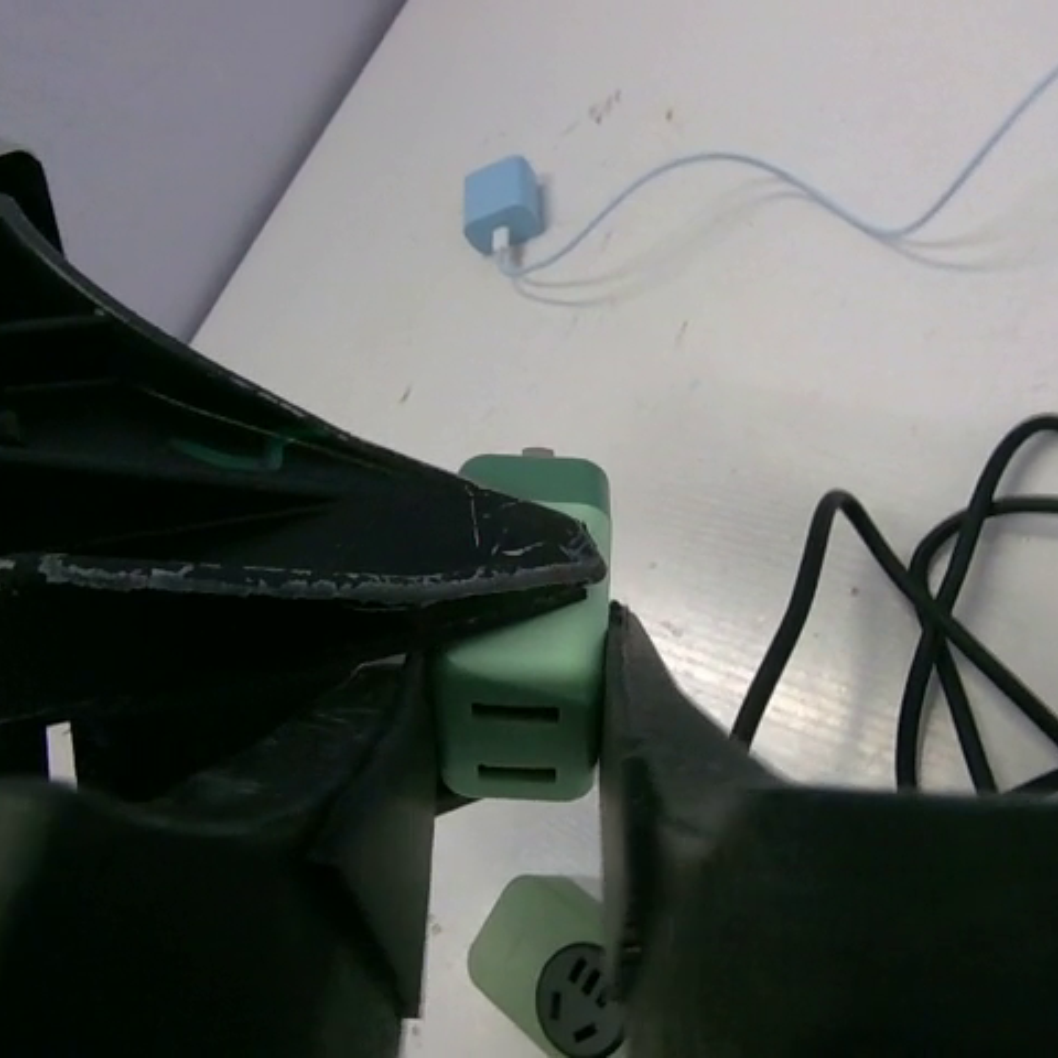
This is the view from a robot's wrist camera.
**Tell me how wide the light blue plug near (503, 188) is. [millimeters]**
45

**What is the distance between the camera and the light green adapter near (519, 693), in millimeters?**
120

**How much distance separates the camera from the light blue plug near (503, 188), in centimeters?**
49.7

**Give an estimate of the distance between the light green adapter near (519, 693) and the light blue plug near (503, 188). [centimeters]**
43.5

